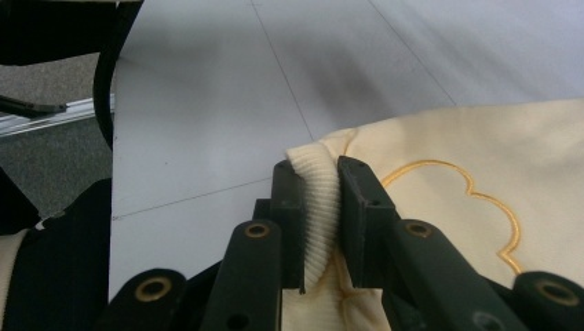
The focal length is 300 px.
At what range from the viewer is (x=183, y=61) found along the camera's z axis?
8.02 inches

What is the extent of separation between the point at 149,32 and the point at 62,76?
1.21 m

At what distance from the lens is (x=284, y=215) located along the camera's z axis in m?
0.07

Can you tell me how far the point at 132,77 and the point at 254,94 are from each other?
8.1 cm

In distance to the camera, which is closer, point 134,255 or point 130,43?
point 134,255

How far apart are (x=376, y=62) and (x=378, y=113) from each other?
47mm

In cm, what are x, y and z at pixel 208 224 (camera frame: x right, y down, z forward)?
(-3.9, 2.8, 14.2)

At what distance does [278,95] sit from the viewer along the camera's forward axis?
187mm

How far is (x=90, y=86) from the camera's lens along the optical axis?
109.8cm

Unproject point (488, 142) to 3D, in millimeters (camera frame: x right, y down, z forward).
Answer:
(77, -9, 116)

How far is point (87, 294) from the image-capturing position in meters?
0.18

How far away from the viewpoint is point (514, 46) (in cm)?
21.4

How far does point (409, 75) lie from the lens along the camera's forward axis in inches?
7.77

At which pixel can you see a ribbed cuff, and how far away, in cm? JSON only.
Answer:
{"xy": [317, 222], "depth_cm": 7.8}

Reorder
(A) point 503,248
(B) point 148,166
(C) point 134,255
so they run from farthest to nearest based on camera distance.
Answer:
(B) point 148,166 > (C) point 134,255 > (A) point 503,248

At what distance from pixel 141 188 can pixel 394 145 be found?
12.3 centimetres

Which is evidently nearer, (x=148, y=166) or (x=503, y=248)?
(x=503, y=248)

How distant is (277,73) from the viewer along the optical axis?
0.649ft
